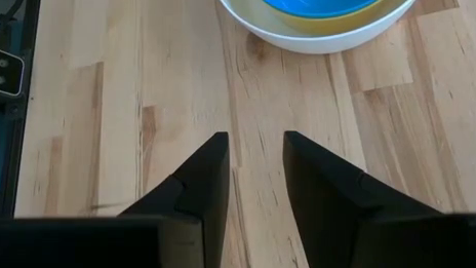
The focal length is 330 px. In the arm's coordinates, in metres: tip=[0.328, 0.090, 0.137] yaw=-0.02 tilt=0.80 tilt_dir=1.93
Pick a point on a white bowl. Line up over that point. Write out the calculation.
White bowl: at (244, 4)
Spot straight below the gripper: (318, 184)
Gap right in the image ≈ -0.032 m
Gap up in the image ≈ 0.120 m
Image right, in the arm's axes = (cos(yaw), sin(yaw)) = (cos(-0.02), sin(-0.02)) = (1.000, -0.020)
Image up, in the arm's axes = (-sin(yaw), cos(yaw)) = (0.020, 1.000)
Move = gap right × image right + gap up × image up = -0.032 × (1.000, -0.020) + 0.120 × (0.020, 1.000) = (-0.030, 0.121) m
New position = tip + move = (0.328, 0.090) + (-0.030, 0.121) = (0.298, 0.211) m
Length of the move = √((-0.030)² + 0.121²) = 0.125 m
Lined up before the move (within 0.02 m)? 0.125 ≥ 0.02, so no
